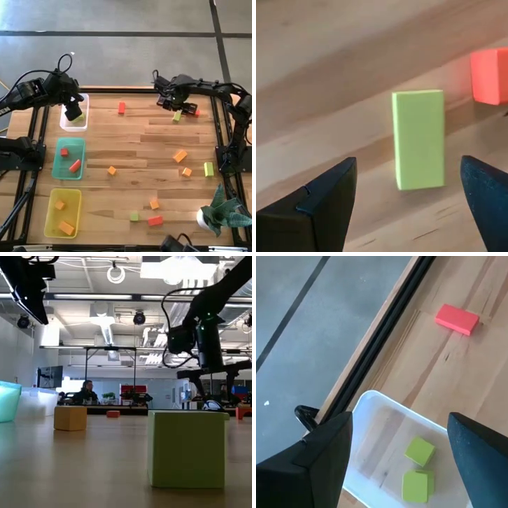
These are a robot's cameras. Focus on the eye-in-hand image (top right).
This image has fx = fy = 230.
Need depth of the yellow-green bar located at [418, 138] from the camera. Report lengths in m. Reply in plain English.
The distance from the camera to the yellow-green bar located at [418, 138] is 0.14 m.
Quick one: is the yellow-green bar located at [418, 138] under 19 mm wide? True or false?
False
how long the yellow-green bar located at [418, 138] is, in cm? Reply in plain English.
The span of the yellow-green bar located at [418, 138] along its longest direction is 6 cm.
